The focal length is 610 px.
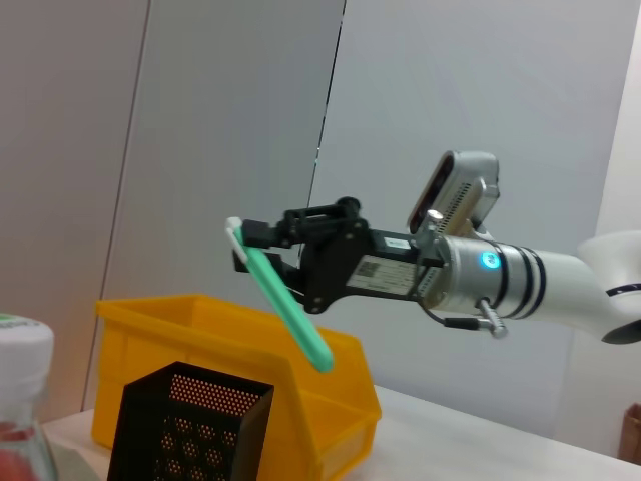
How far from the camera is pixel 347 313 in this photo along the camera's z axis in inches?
37.08

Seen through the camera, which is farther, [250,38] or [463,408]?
[463,408]

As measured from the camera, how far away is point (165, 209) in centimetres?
64.9

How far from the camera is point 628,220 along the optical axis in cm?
275.2

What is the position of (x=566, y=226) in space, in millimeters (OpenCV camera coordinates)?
(340, -22, 830)

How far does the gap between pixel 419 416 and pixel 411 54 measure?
51.7 centimetres

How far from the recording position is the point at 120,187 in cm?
58.4

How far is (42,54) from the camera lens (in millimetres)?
483

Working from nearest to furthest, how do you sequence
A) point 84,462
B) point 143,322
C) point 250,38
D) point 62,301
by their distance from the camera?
point 84,462, point 143,322, point 62,301, point 250,38

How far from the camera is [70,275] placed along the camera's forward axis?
21.58 inches

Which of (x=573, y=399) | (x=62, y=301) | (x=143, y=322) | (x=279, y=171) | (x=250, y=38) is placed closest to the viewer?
(x=143, y=322)

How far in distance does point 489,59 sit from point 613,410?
246.3 cm

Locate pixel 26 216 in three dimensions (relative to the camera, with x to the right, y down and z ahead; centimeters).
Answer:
(-23.2, -2.1, 49.7)

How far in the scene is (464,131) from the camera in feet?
2.887

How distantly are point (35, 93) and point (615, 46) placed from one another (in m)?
0.711

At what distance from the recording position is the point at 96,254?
0.571 metres

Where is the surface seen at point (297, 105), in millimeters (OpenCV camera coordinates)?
(-23, -198, 875)

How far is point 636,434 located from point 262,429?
2.677 meters

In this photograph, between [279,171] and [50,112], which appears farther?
[279,171]

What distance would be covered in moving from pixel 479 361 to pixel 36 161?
0.633m

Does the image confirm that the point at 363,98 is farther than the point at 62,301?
Yes

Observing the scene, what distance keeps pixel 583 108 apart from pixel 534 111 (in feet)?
0.201

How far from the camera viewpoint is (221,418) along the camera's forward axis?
338 millimetres
